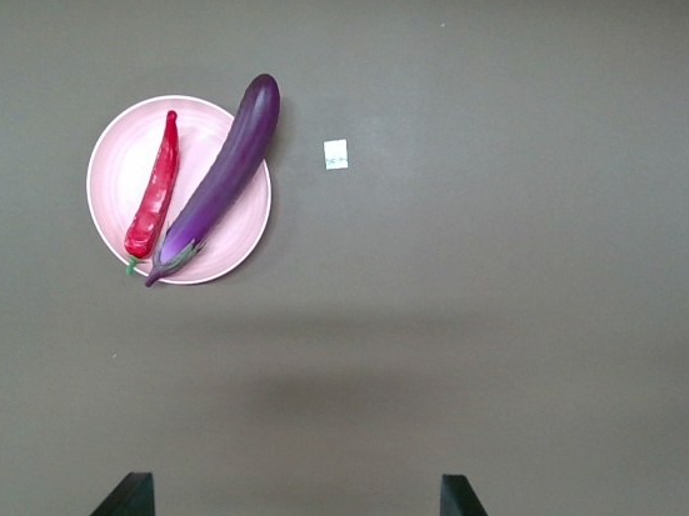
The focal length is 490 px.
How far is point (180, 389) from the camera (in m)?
0.579
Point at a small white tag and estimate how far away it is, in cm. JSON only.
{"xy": [335, 153], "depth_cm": 53.3}
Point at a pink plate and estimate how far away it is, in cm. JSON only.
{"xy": [124, 153], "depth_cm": 52.8}
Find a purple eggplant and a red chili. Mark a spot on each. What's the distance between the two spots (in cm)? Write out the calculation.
Purple eggplant: pixel (241, 155), depth ~ 47.7 cm
Red chili: pixel (144, 233), depth ~ 51.7 cm
Offset across the image ~ 13.2 cm
Depth offset = 51.7 - 47.7 = 4.0 cm
Straight-line distance = sqrt(offset across the image**2 + depth offset**2) = sqrt(13.2**2 + 4.0**2) = 13.8 cm
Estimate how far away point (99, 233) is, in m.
0.549
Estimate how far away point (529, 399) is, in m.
0.576
